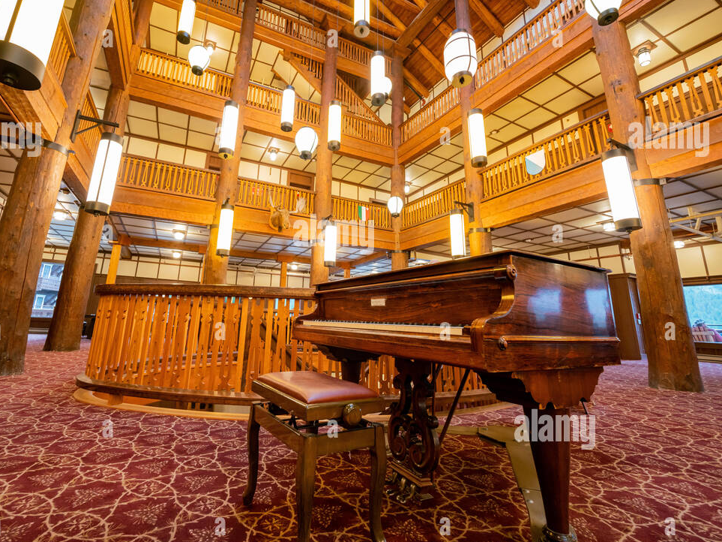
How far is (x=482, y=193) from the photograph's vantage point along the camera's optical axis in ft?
25.9

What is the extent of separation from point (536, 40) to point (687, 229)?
5254mm

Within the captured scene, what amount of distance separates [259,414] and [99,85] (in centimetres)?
1066

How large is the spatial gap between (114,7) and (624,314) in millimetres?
13278

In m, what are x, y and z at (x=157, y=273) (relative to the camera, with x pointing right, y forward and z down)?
(-8.70, 13.20, 0.12)

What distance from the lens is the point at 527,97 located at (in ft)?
29.5

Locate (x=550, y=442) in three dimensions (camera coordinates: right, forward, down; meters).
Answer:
(0.68, 1.28, 0.63)

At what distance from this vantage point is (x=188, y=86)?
765cm

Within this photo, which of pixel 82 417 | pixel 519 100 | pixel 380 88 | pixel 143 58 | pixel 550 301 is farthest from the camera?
pixel 519 100

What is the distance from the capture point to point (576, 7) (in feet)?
22.1

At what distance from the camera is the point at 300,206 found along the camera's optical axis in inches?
348

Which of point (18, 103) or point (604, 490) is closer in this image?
point (604, 490)

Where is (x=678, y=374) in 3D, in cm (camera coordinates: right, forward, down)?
(414, 477, 137)

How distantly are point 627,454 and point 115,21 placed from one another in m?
9.17

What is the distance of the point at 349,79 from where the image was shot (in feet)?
42.6

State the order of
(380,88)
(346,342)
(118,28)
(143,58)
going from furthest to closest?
(143,58) → (118,28) → (380,88) → (346,342)

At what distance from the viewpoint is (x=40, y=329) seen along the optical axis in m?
11.2

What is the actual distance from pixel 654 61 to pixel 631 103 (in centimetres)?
440

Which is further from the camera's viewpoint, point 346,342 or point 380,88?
point 380,88

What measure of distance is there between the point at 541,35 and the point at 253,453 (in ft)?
30.3

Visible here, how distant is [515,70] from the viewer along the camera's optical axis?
7574mm

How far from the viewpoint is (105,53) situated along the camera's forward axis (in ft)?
19.4
